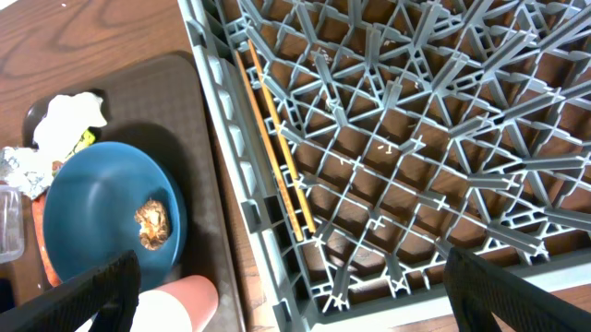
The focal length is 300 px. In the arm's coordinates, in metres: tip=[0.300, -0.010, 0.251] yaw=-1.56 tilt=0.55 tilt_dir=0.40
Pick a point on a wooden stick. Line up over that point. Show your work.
Wooden stick: at (292, 167)
Where the gripper would land: (344, 211)
Error right in the picture ≈ -0.057 m
Error up in the picture ≈ 0.050 m
Picture right, in the arm's axes = (cos(yaw), sin(yaw)) = (cos(-1.56), sin(-1.56)) = (0.011, -1.000)
Picture up, in the arm's axes = (-sin(yaw), cos(yaw)) = (1.000, 0.011)
Move = error right × picture right + error up × picture up = -0.057 × (0.011, -1.000) + 0.050 × (1.000, 0.011) = (0.049, 0.058) m
Goal = tip + move = (0.300, -0.010) + (0.049, 0.058) = (0.349, 0.048) m
Distance to move = √(0.049² + 0.058²) = 0.076 m
Lined up before the move (within 0.02 m)? 0.076 ≥ 0.02, so no
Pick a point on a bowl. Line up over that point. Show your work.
Bowl: at (109, 178)
Where the gripper would land: (344, 211)
Error right in the picture ≈ -0.321 m
Error up in the picture ≈ 0.038 m
Picture right, in the arm's axes = (cos(yaw), sin(yaw)) = (cos(-1.56), sin(-1.56)) = (0.011, -1.000)
Picture up, in the arm's axes = (-sin(yaw), cos(yaw)) = (1.000, 0.011)
Move = error right × picture right + error up × picture up = -0.321 × (0.011, -1.000) + 0.038 × (1.000, 0.011) = (0.034, 0.321) m
Goal = tip + move = (0.300, -0.010) + (0.034, 0.321) = (0.334, 0.311) m
Distance to move = √(0.034² + 0.321²) = 0.323 m
Lined up before the move (within 0.02 m)? 0.323 ≥ 0.02, so no
